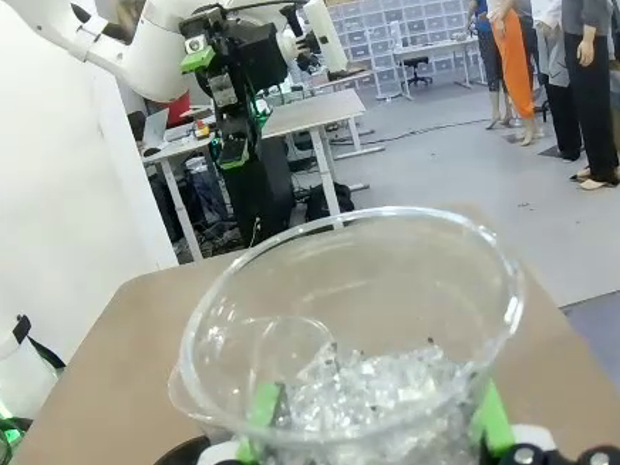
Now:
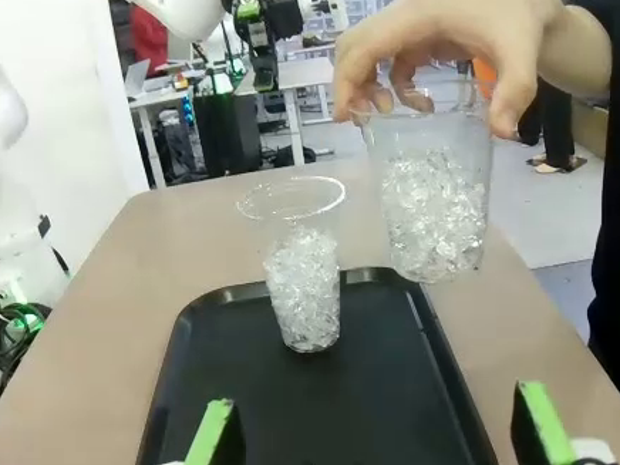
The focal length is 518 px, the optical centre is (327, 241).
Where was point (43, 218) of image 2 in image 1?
[20, 319]
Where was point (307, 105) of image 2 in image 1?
[339, 139]
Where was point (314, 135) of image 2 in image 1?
[348, 170]
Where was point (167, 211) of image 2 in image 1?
[158, 298]
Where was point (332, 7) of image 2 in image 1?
[321, 42]
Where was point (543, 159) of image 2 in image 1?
[588, 175]
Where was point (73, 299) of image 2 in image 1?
[39, 433]
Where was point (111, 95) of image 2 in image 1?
[119, 155]
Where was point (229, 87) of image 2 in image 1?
hidden
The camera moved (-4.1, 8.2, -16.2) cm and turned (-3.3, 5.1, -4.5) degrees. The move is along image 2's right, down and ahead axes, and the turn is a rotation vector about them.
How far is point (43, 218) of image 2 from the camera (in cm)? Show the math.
In image 1: (20, 319)
Lens distortion: too large to triangulate
Estimated depth ≈ 81.9 cm
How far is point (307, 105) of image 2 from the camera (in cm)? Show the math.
In image 1: (339, 139)
Lens distortion: small
With the camera's turn undone = (339, 139) rotated by (3.3, -5.1, 4.5) degrees = (302, 107)
Disparity in x = 302 - 307 = -5 px, too small to triangulate
Estimated depth ≈ 532.7 cm
